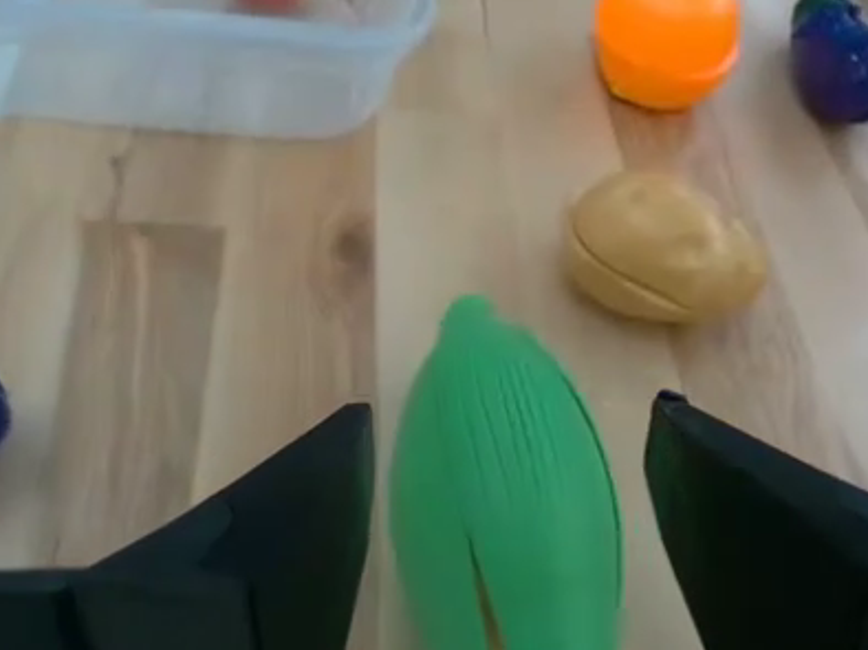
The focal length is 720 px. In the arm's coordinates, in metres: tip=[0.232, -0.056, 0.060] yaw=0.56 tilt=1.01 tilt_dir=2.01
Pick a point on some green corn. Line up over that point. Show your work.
Green corn: at (503, 503)
Where the gripper would land: (463, 505)
Error right in the image ~ 0.007 m
Error up in the image ~ 0.000 m
Image right, in the arm's axes = (cos(yaw), sin(yaw)) = (cos(0.56), sin(0.56)) = (0.847, 0.531)
Image up, in the arm's axes = (-sin(yaw), cos(yaw)) = (-0.531, 0.847)
Move = error right * image right + error up * image up = 0.007 * (0.847, 0.531) + 0.000 * (-0.531, 0.847) = (0.006, 0.004) m
Target = tip + move = (0.232, -0.056) + (0.006, 0.004) = (0.238, -0.052) m
Length of the move = sqrt(0.006**2 + 0.004**2) = 0.007 m
Lined up already (within 0.02 m)? 0.007 < 0.02, so yes
